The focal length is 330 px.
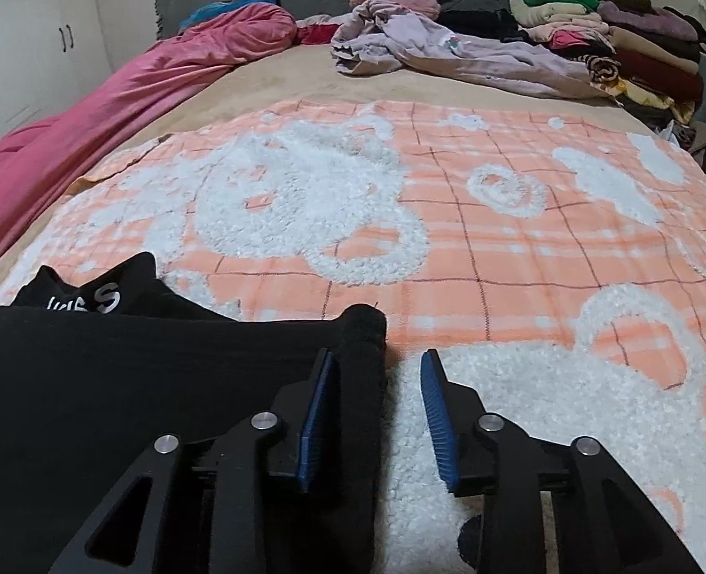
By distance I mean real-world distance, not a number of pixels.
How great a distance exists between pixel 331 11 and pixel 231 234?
1.638 metres

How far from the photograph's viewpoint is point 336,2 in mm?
1175

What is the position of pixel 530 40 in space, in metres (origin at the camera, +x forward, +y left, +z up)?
(0.930, -0.711, 1.021)

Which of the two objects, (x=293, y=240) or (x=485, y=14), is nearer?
(x=293, y=240)

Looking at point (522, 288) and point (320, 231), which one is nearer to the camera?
point (522, 288)

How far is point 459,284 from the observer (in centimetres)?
16.7

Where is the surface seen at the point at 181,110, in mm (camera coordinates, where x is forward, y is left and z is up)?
(587, 390, 387)

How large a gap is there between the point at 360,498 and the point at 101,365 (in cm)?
14.2

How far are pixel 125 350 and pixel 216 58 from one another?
1051mm

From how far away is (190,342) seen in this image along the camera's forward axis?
14.0 centimetres

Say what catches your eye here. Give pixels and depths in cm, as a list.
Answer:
- orange-and-white plaid blanket (483, 239): 18.9 cm
- black garment (108, 378): 12.7 cm

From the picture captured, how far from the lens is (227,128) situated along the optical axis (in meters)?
0.399

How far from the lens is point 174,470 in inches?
2.28

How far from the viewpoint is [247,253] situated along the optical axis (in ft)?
0.673

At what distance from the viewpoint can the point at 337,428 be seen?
10.2cm

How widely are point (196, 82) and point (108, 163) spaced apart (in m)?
0.511

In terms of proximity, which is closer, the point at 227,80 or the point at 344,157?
the point at 344,157

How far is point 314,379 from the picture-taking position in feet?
0.311
